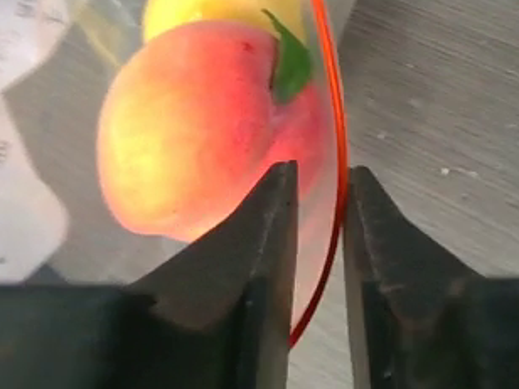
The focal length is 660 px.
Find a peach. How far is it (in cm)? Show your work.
Location: (192, 122)
Endpoints: (103, 195), (281, 55)
Size in the image = sqrt((281 - 103)^2 + (195 - 55)^2) = 226 px
True size ≈ 6.5 cm
Distance = focal length * true size / size in the image = 660 * 6.5 / 226 = 19.0 cm
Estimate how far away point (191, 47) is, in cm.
18.8
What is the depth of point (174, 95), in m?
0.181
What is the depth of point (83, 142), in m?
0.403
